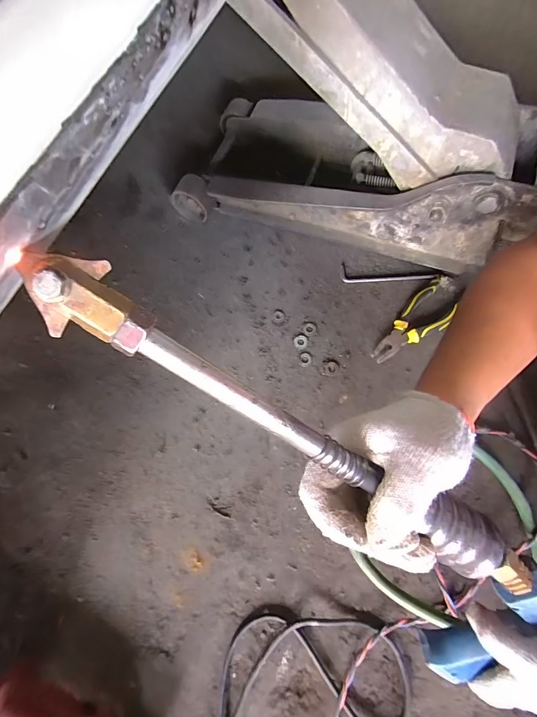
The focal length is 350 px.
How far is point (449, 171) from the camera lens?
511mm

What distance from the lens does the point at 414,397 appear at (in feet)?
0.857

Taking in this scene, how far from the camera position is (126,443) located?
0.557 m

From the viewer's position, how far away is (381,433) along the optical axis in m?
0.230

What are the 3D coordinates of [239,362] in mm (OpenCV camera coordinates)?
(-50, 7, 608)

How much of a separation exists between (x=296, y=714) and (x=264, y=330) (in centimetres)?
52.5

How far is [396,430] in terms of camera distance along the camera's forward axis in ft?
0.740

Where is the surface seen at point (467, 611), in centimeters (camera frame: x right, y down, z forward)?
(18.9, 23.9, 33.2)

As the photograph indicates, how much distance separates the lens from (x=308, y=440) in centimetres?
21.2

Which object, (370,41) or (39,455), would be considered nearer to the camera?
(370,41)

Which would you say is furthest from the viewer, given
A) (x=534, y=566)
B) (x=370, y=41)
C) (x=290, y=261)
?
(x=290, y=261)

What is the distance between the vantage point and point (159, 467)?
0.546 meters

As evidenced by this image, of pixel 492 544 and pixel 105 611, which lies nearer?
pixel 492 544

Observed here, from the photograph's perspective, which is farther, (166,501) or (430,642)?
(166,501)

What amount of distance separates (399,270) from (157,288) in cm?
46.1

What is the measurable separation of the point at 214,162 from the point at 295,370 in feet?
1.734

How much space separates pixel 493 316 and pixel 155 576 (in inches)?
20.67

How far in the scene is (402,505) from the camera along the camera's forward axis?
0.652 ft

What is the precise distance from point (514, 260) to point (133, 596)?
0.614 metres

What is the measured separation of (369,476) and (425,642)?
281 mm

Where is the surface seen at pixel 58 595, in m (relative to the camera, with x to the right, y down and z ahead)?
(-0.291, 0.329, 0.487)

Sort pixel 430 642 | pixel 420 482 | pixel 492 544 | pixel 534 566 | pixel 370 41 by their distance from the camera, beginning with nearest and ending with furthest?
1. pixel 420 482
2. pixel 492 544
3. pixel 534 566
4. pixel 430 642
5. pixel 370 41

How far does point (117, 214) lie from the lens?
0.738 m
